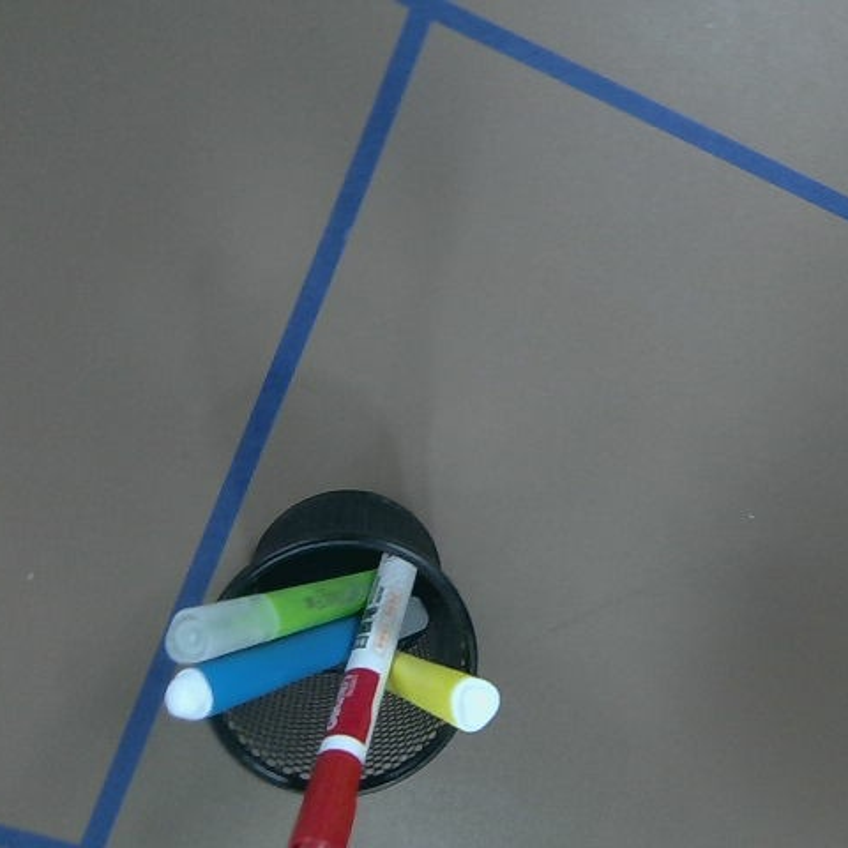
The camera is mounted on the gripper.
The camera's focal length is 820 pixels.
<question>Depth of the green pen from the viewer?</question>
<answer>236 mm</answer>
<question>Hey, how wide's the green pen?</question>
<answer>14 mm</answer>
